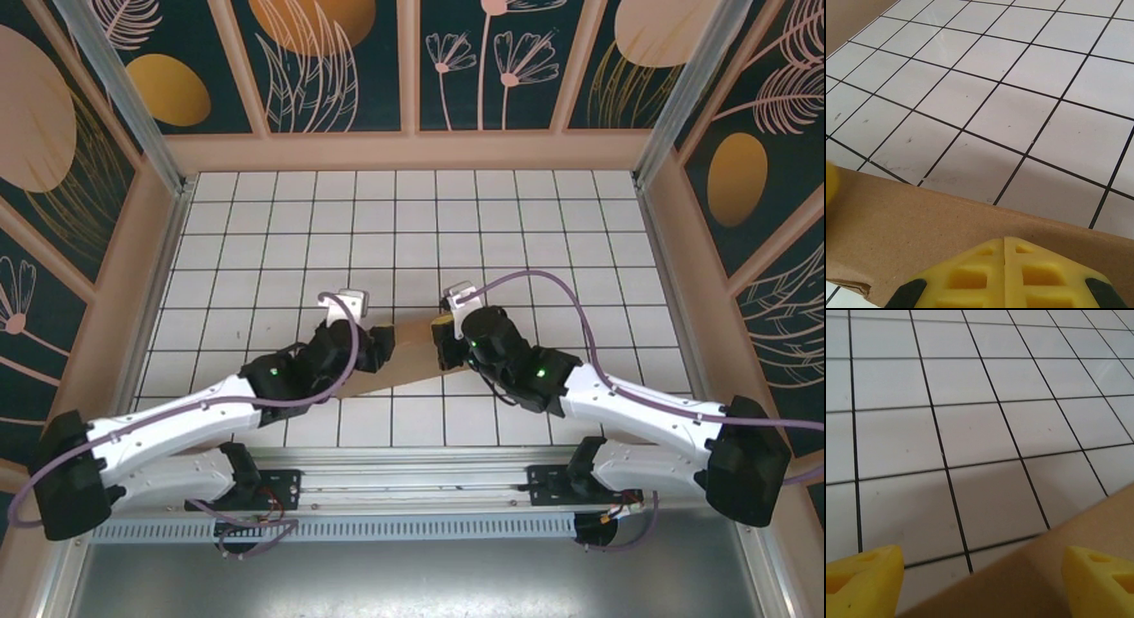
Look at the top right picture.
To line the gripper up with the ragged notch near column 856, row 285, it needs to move 6.1cm left.
